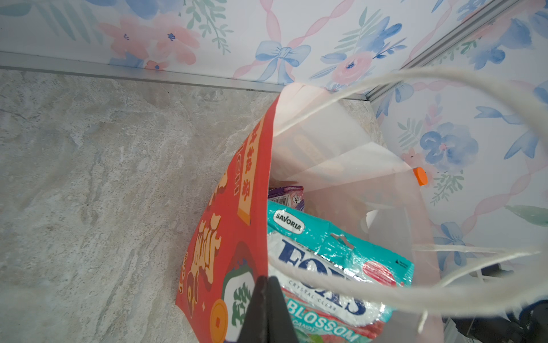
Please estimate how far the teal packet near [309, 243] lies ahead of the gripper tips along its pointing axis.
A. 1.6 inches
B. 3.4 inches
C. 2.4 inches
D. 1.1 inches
A
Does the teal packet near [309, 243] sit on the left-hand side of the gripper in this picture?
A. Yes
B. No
B
